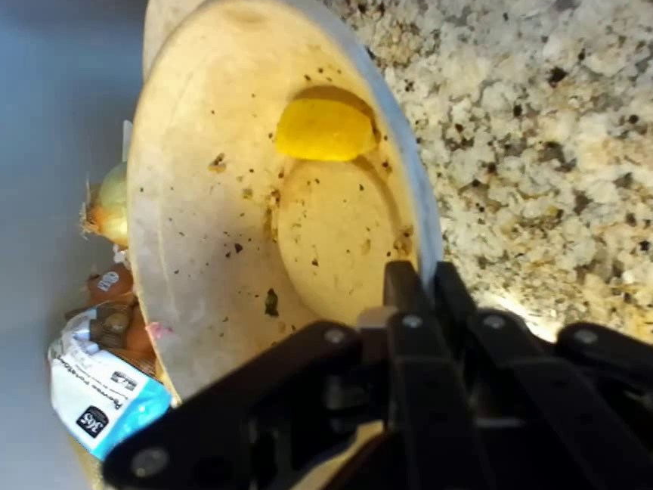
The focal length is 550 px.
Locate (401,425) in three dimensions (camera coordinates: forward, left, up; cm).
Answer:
(8.7, -1.2, -2.8)

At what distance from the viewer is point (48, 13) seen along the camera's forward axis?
1.41 m

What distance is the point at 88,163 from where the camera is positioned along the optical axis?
3.535ft

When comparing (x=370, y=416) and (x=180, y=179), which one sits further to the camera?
(x=180, y=179)

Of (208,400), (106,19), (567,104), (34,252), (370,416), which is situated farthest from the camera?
(106,19)

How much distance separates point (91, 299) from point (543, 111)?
0.54m

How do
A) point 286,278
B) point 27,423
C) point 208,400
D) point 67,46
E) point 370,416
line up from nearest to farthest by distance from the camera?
point 208,400 < point 370,416 < point 286,278 < point 27,423 < point 67,46

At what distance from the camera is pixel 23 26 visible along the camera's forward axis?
132.3cm

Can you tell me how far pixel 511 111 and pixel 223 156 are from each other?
17.5 cm

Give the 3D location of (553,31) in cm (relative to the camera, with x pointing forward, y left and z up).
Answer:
(29.9, -12.1, 11.4)

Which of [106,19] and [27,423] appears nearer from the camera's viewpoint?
[27,423]

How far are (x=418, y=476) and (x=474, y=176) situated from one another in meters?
0.30

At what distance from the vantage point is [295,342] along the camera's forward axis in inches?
4.66

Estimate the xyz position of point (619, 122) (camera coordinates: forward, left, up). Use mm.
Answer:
(287, -151, 63)

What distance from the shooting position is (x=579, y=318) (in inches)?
12.90

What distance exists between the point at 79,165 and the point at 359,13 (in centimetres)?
83.9

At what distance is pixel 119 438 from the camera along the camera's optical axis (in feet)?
1.87

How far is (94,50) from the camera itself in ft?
4.50

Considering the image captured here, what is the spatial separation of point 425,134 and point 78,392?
1.468 ft

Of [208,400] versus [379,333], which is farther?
[379,333]

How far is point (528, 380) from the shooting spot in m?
0.10

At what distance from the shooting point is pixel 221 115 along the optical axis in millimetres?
246

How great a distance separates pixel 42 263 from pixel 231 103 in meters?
0.78
